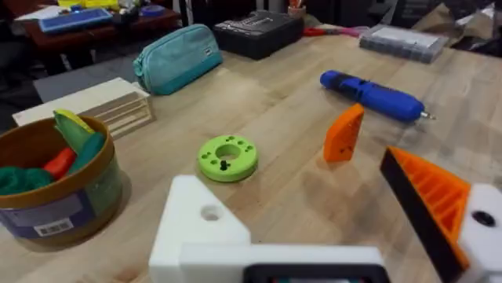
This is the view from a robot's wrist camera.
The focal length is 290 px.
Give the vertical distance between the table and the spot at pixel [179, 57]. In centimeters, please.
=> About 5.6 cm
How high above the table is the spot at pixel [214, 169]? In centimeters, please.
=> About 1.9 cm
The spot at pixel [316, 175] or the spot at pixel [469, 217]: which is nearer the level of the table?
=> The spot at pixel [316, 175]
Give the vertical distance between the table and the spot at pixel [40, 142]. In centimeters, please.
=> About 7.2 cm
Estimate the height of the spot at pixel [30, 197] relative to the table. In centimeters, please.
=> About 9.3 cm
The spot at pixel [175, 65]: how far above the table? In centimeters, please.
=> About 4.6 cm
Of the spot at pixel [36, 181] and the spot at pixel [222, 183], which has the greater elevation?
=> The spot at pixel [36, 181]
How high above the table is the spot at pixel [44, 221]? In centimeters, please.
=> About 5.8 cm
